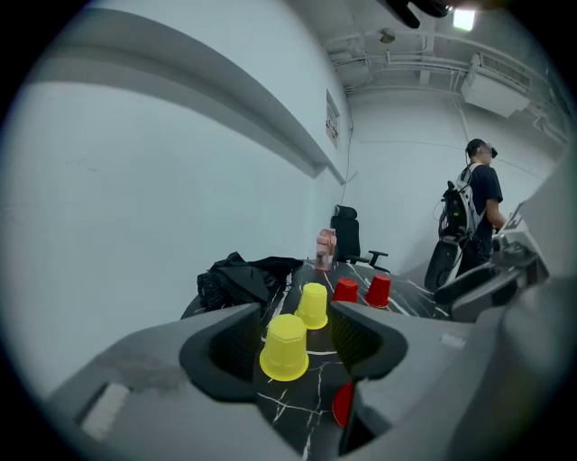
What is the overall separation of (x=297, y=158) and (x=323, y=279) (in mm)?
870

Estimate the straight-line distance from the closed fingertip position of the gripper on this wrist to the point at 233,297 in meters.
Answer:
0.216

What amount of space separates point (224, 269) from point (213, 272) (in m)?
0.027

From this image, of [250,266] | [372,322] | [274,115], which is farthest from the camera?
[274,115]

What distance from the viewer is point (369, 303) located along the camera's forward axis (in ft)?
1.055

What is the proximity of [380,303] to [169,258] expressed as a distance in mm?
672

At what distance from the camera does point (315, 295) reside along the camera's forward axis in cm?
24.3

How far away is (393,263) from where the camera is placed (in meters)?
1.469

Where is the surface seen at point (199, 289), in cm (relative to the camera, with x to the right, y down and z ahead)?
(-21.3, 13.2, 26.9)

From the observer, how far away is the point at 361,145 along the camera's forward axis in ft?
5.091

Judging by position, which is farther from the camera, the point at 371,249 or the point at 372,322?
the point at 371,249

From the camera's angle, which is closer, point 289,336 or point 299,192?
point 289,336

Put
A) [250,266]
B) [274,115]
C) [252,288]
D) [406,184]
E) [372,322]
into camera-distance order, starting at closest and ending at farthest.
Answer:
[372,322], [252,288], [250,266], [274,115], [406,184]

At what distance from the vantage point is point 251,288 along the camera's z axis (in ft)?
0.915

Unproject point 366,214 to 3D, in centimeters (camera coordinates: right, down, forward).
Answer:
(97.1, -23.7, 161.8)

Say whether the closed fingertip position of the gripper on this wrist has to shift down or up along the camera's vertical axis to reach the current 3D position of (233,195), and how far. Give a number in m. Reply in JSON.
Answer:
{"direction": "up", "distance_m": 0.219}

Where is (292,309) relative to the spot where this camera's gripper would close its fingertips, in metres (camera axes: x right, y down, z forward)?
(-0.005, 0.128, 0.188)

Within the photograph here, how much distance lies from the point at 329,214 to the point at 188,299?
1.344 m

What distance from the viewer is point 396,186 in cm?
139.1

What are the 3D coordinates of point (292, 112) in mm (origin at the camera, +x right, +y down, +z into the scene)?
(7, -610, 556)

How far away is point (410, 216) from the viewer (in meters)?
1.328

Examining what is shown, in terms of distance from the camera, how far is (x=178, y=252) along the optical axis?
395 millimetres

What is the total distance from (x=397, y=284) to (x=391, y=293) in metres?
0.111

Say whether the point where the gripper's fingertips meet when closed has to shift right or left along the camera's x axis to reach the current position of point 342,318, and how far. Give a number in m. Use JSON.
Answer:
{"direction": "right", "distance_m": 0.030}

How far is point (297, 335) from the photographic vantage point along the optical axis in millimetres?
142

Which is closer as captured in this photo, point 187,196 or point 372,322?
point 372,322

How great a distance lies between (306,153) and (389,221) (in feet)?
4.250
